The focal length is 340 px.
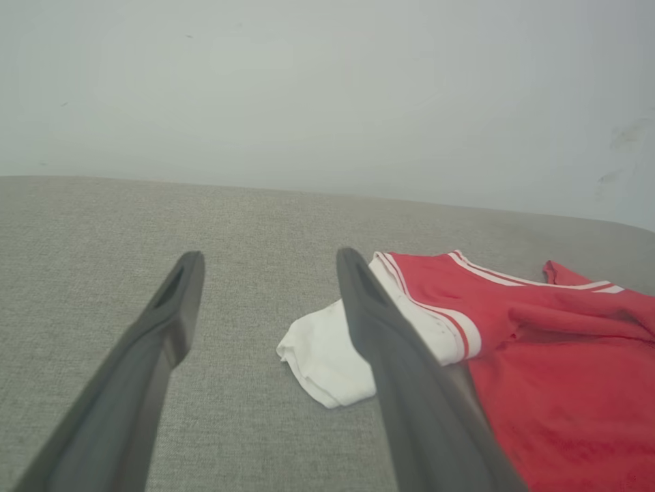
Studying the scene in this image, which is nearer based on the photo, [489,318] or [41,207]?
[489,318]

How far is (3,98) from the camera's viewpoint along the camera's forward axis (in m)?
0.46

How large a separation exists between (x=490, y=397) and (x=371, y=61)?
19.90 inches

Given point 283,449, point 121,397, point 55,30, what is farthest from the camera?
point 55,30

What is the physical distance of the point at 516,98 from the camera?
2.026ft

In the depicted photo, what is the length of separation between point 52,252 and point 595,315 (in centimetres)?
44.5

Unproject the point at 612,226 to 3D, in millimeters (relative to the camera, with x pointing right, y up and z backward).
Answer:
(453, 31, -569)

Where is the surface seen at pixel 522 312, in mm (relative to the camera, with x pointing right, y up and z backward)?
(134, -46, -247)

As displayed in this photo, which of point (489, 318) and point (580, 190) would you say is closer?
point (489, 318)

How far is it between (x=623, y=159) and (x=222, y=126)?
818 mm

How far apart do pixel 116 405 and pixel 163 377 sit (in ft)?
0.04

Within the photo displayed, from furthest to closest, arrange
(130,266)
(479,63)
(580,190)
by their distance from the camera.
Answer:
1. (580,190)
2. (479,63)
3. (130,266)

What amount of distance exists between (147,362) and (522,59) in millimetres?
716

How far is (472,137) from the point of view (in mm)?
647

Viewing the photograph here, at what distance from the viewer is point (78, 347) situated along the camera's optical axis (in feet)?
0.65

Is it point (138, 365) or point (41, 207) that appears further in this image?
point (41, 207)

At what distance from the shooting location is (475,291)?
28.5cm

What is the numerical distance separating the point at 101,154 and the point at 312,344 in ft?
1.81

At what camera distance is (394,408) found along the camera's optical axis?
6.7 cm

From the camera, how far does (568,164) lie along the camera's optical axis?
2.354 feet

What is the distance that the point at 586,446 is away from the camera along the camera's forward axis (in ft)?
0.67

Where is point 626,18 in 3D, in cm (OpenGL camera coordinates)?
(50.2, 38.0, -56.9)

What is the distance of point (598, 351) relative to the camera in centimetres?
25.8
